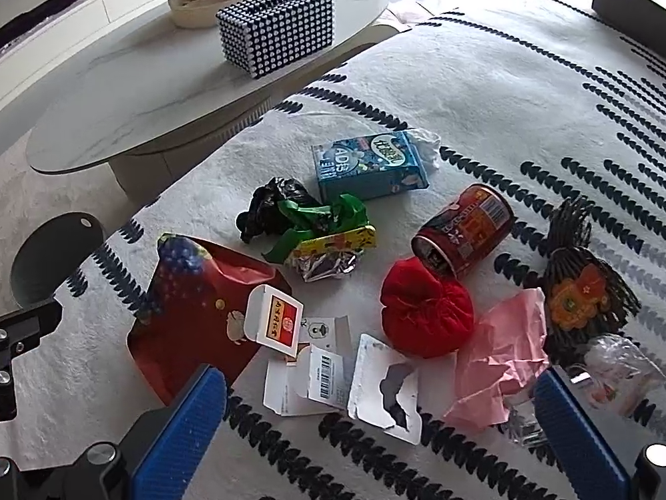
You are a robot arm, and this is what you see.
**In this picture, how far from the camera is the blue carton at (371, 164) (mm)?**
roughly 427 mm

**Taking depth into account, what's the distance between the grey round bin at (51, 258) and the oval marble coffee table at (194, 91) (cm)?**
roughly 44.2 cm

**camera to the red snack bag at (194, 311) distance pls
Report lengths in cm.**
roughly 31.9 cm

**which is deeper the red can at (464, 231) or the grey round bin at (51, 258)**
the grey round bin

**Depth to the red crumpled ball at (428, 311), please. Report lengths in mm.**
roughly 347 mm

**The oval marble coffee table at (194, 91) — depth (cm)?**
roughly 61.9 cm

